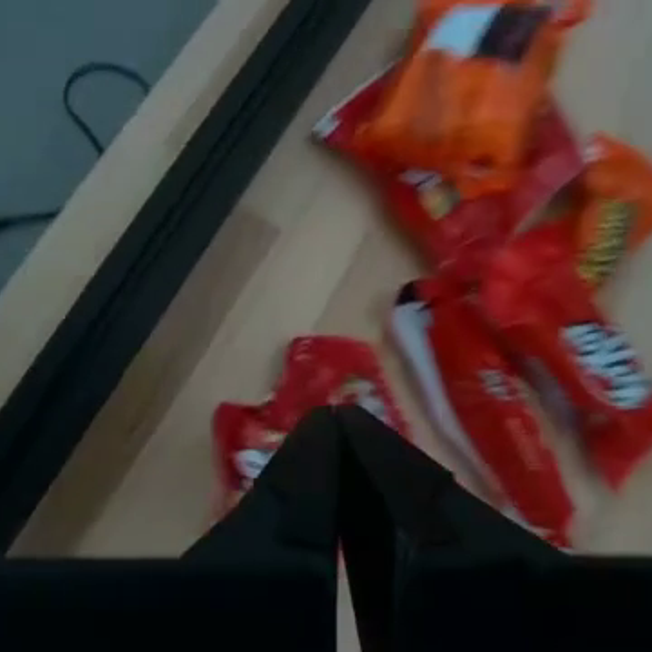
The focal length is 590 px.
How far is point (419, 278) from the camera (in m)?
0.192
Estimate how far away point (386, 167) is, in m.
0.185
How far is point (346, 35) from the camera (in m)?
0.195
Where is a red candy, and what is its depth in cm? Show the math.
Pixel: (580, 359)
Endpoints: (534, 384), (617, 328)
Apparent span = √((617 − 534)² + (384 − 328)²) = 100 px
Actual span ≈ 2.9 cm
Depth = focal length × actual span ÷ apparent span = 590 × 2.9 ÷ 100 = 17.1 cm
